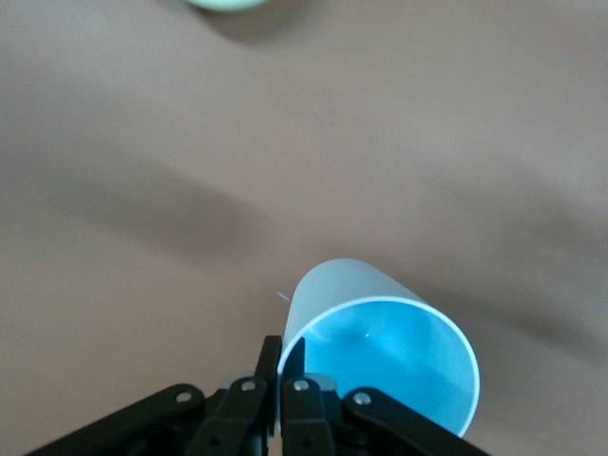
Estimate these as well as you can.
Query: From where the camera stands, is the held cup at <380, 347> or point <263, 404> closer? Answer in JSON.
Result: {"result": "point <263, 404>"}
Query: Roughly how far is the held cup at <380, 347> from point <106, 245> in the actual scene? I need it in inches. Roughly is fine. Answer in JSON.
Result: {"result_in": 12}
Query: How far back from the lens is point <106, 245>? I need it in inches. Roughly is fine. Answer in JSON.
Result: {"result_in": 15}
